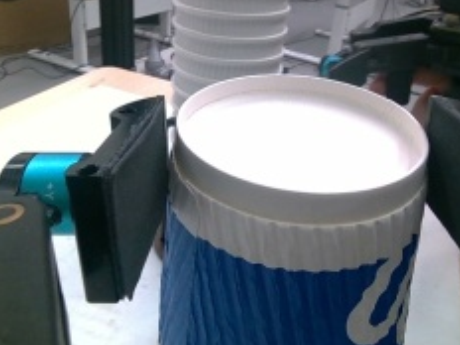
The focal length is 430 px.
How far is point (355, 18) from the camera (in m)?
3.08
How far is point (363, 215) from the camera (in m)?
0.08
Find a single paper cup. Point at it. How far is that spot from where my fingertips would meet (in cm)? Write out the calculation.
Where the fingertips would meet: at (294, 151), depth ~ 11.4 cm
Single paper cup: at (294, 221), depth ~ 8.0 cm
Ahead = object depth - fingertip depth = 8.0 - 11.4 = -3.4 cm
Right of the fingertips ~ -0.3 cm
Down from the fingertips ~ 1.1 cm
Distance = sqrt(ahead**2 + right**2 + down**2) = sqrt((-3.4)**2 + (-0.3)**2 + 1.1**2) = 3.6 cm
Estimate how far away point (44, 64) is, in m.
2.29
